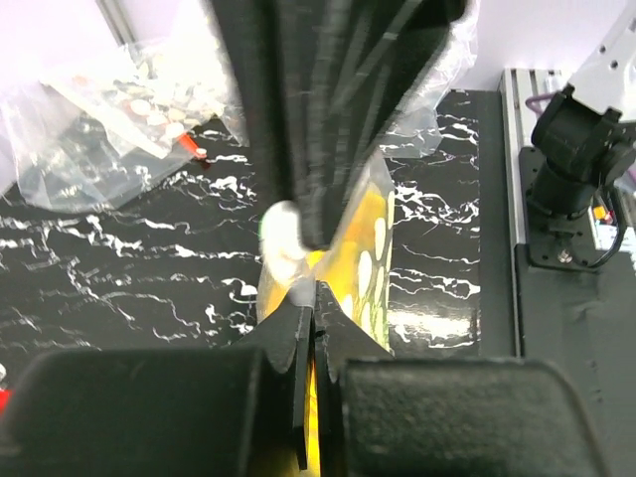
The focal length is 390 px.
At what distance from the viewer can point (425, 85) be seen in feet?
1.748

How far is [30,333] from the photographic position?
1.449 ft

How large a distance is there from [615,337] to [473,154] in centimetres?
28.8

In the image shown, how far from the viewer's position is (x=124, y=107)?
25.03 inches

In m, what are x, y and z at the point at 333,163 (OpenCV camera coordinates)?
(0.004, -0.020, 0.100)

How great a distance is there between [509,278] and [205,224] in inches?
15.03

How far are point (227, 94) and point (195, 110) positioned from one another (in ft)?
0.223

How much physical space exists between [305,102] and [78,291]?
490 mm

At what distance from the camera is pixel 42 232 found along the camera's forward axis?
539mm

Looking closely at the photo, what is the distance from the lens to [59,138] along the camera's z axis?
57.6 centimetres

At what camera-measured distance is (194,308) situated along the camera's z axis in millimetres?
441

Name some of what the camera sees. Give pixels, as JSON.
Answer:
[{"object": "yellow-filled bag", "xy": [369, 248]}]

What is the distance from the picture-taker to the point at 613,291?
400mm

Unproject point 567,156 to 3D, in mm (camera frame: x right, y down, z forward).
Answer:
(243, -84, 374)

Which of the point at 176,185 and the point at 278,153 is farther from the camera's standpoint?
the point at 176,185

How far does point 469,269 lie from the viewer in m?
0.437

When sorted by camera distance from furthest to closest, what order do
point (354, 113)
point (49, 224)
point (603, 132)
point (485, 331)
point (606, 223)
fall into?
point (49, 224), point (606, 223), point (485, 331), point (603, 132), point (354, 113)

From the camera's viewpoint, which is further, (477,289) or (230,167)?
(230,167)
